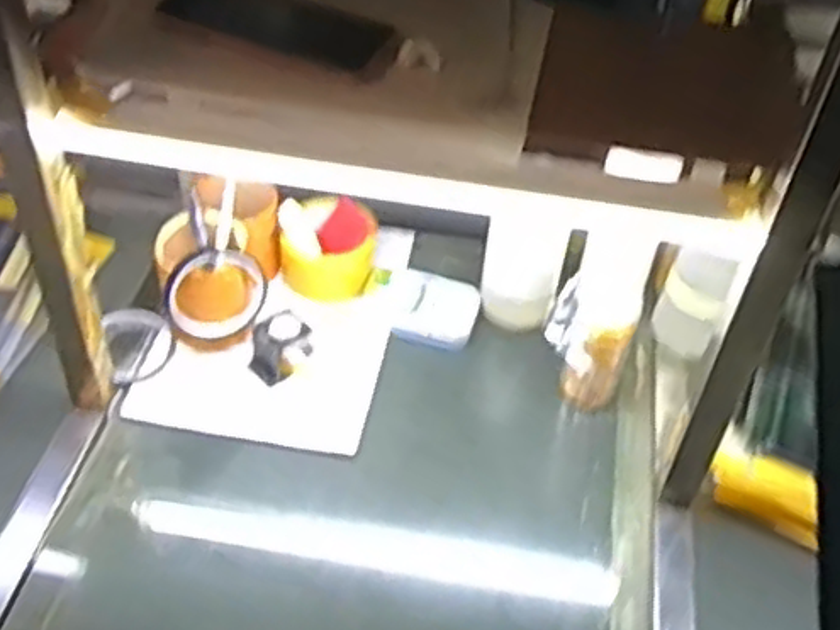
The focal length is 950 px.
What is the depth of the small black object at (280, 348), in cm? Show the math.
Edges: (303, 320), (253, 374)
True size ≈ 6.7 cm
Size in pixels = √((303 - 253)² + (374 - 320)²) = 74 px
Distance from the camera = focal length × true size / size in pixels = 950 × 6.7 / 74 = 86.0 cm
